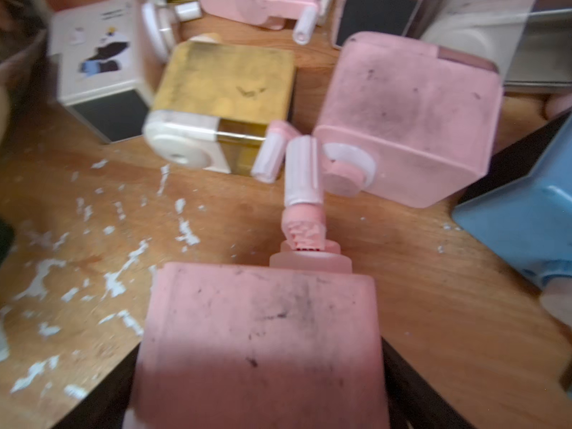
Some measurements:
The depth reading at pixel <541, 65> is 0.152 m.
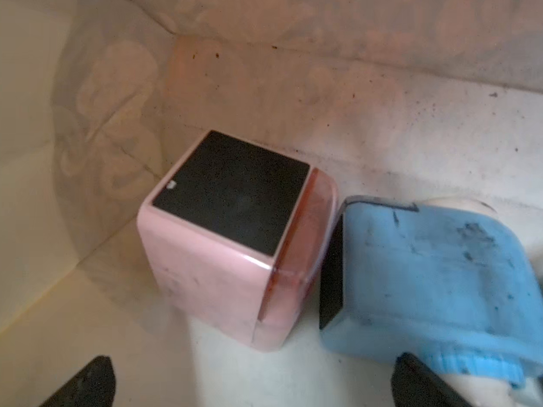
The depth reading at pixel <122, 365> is 0.154 m.
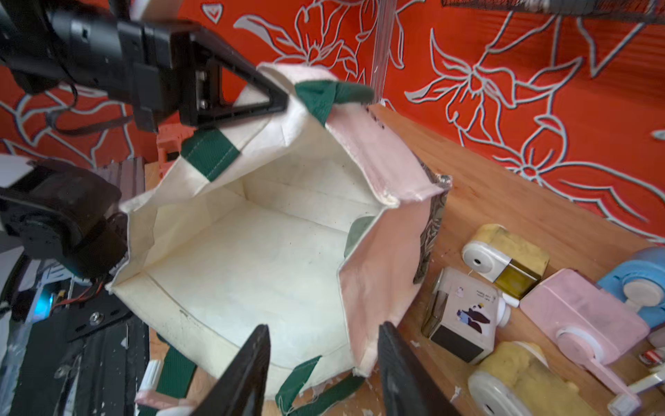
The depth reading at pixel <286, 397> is 0.224 m.
